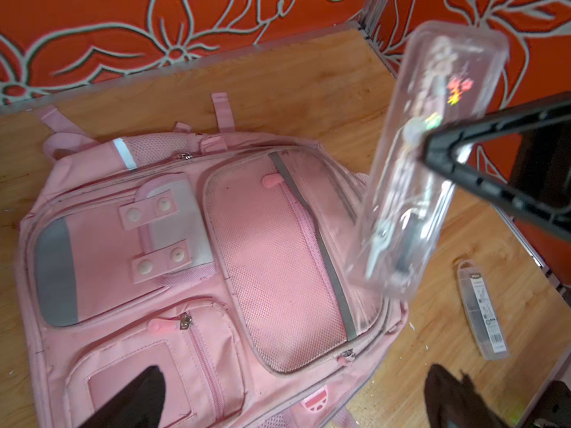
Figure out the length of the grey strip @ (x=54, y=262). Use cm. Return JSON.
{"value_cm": 10.2}
